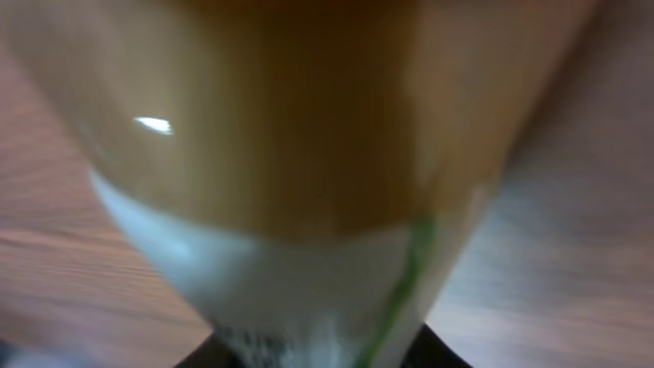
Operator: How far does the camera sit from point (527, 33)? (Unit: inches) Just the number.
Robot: 2.4
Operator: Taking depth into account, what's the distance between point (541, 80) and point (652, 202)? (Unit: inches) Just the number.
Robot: 1.4
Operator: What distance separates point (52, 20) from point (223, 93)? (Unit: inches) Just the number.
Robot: 2.0
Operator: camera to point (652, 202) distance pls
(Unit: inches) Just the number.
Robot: 2.7
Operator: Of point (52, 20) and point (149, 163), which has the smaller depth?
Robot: point (52, 20)
